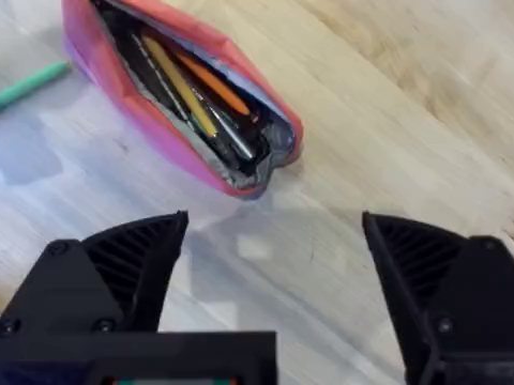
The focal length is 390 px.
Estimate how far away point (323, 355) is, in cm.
37.5
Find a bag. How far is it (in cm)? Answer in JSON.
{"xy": [217, 122], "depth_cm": 33.2}
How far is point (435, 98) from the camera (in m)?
0.386
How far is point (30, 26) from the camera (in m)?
0.361
